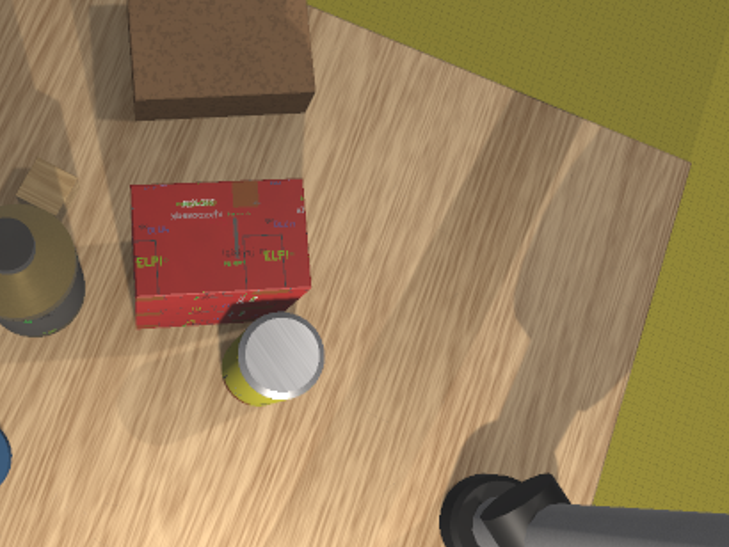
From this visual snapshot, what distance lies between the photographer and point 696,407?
6.033 ft

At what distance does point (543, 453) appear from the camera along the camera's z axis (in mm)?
781

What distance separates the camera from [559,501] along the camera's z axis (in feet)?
2.100

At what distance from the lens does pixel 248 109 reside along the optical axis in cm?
75.7

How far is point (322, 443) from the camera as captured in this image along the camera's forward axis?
746 millimetres

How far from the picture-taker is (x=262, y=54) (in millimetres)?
731

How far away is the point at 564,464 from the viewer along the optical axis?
783 millimetres

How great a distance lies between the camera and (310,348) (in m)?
0.619

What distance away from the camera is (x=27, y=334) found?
2.278ft
